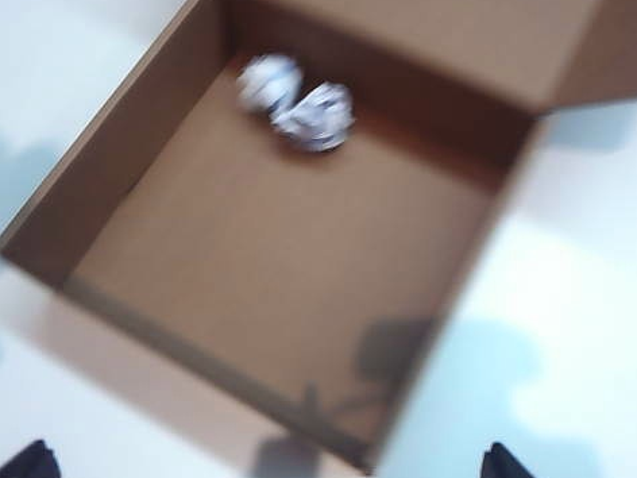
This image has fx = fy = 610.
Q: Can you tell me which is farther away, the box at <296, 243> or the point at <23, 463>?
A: the box at <296, 243>
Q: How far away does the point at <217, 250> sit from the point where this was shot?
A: ~0.348 m
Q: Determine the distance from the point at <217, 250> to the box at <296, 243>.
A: ~0.045 m
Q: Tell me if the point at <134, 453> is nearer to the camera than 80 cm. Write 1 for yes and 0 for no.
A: 1
